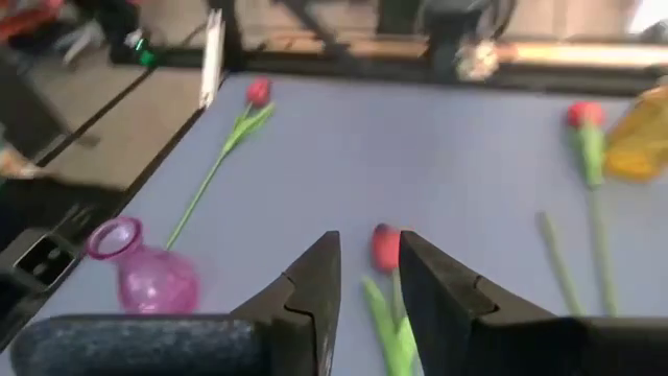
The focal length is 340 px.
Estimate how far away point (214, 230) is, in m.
0.38
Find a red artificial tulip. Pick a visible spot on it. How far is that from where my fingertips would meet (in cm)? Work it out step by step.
Where the fingertips would meet: pixel (371, 247), depth ≈ 10.9 cm
Red artificial tulip: pixel (258, 90), depth ≈ 53.3 cm
Forward = object depth − fingertip depth = 53.3 − 10.9 = 42.4 cm
Right of the fingertips ≈ -13.7 cm
Down from the fingertips ≈ -17.6 cm
Distance = √(forward² + right² + down²) = √(42.4² + (-13.7)² + (-17.6)²) = 47.9 cm
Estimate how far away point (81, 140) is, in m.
1.99
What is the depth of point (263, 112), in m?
0.52
